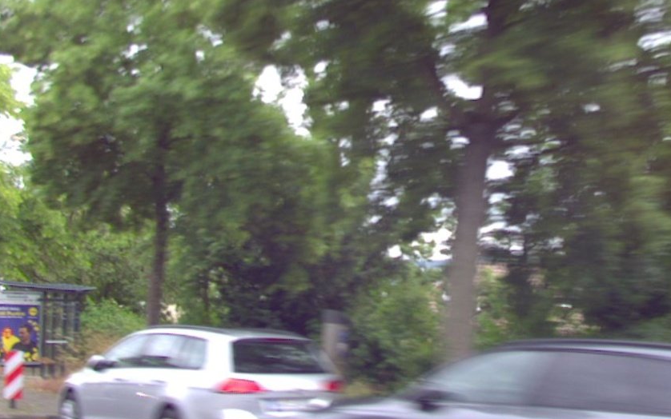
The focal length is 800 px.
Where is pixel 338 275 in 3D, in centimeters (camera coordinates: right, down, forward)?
(8, 144, 1773)

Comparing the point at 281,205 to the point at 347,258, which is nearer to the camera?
the point at 281,205

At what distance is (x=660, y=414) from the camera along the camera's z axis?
439 centimetres

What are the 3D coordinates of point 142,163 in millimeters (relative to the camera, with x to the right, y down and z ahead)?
(-3136, -709, 13498)

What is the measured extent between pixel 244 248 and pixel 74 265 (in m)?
12.1

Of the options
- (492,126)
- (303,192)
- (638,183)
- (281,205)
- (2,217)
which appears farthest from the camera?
(2,217)

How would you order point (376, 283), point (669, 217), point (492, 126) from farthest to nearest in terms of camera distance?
point (376, 283) → point (669, 217) → point (492, 126)

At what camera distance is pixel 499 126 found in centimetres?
960

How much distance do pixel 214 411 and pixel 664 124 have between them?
674cm

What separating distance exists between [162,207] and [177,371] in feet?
23.9

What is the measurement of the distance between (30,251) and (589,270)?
20.5 metres

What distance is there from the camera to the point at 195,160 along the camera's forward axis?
47.1 ft

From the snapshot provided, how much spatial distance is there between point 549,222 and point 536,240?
1.24ft

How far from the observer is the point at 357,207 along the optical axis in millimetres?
10355

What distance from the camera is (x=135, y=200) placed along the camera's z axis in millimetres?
15824

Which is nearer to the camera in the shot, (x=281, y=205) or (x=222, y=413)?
(x=222, y=413)

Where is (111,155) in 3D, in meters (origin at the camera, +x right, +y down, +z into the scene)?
(-4.08, -0.93, 15.12)

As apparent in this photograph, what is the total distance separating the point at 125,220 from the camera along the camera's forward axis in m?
17.1

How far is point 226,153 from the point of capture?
512 inches

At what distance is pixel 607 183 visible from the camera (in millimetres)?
12819

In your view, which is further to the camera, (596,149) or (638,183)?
(638,183)

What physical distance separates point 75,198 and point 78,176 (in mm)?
748

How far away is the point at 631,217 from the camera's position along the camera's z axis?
12.9m
